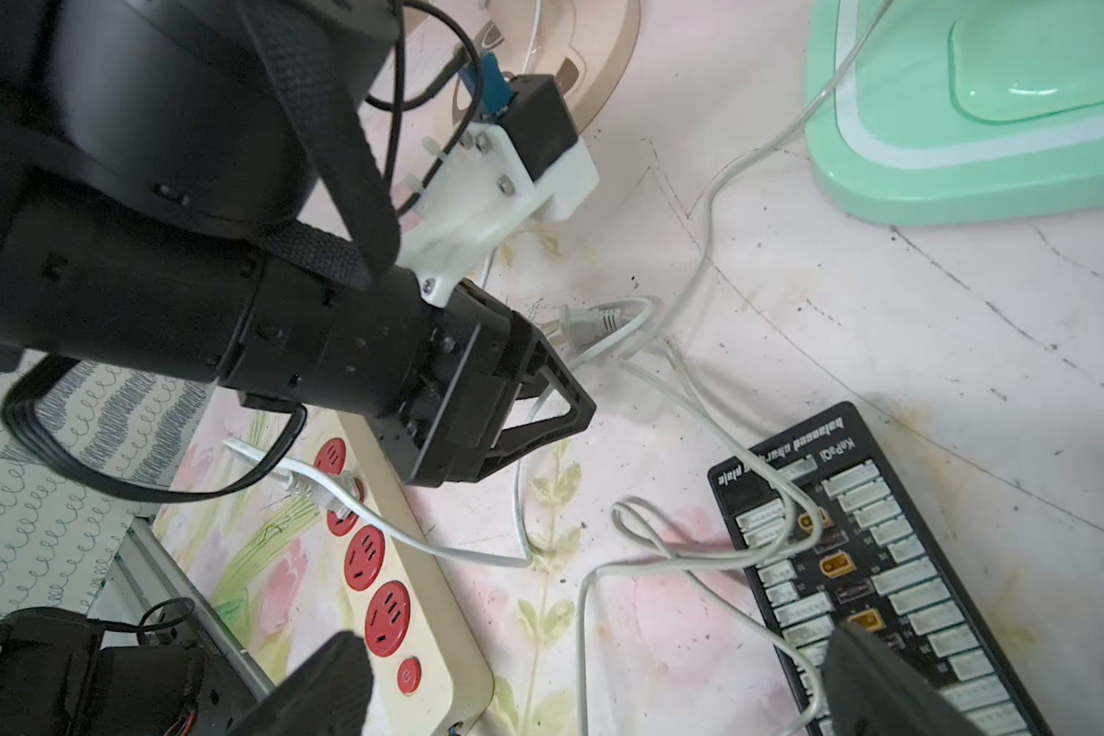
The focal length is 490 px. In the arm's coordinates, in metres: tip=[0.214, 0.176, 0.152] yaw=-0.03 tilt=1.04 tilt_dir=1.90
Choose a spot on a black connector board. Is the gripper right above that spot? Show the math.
Black connector board: at (884, 551)
Where the gripper would land: (771, 651)
Error right in the image ~ 0.050 m
Error up in the image ~ 0.031 m
Image right, in the arm's axes = (cos(yaw), sin(yaw)) = (cos(-0.03), sin(-0.03)) = (1.000, -0.030)
Image up, in the arm's axes = (-sin(yaw), cos(yaw)) = (0.030, 1.000)
Move = error right * image right + error up * image up = 0.050 * (1.000, -0.030) + 0.031 * (0.030, 1.000) = (0.051, 0.029) m
Goal = tip + move = (0.214, 0.176) + (0.051, 0.029) = (0.265, 0.205) m
Distance to move = sqrt(0.051**2 + 0.029**2) = 0.059 m
Lined up (within 0.02 m)? 0.059 >= 0.02, so no
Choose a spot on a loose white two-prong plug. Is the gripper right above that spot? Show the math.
Loose white two-prong plug: at (583, 318)
Where the gripper would land: (771, 651)
Error right in the image ~ -0.087 m
Error up in the image ~ 0.174 m
Image right, in the arm's axes = (cos(yaw), sin(yaw)) = (cos(-0.03), sin(-0.03)) = (1.000, -0.030)
Image up, in the arm's axes = (-sin(yaw), cos(yaw)) = (0.030, 1.000)
Move = error right * image right + error up * image up = -0.087 * (1.000, -0.030) + 0.174 * (0.030, 1.000) = (-0.082, 0.177) m
Goal = tip + move = (0.214, 0.176) + (-0.082, 0.177) = (0.132, 0.353) m
Distance to move = sqrt((-0.082)**2 + 0.177**2) = 0.195 m
Lined up (within 0.02 m)? 0.195 >= 0.02, so no
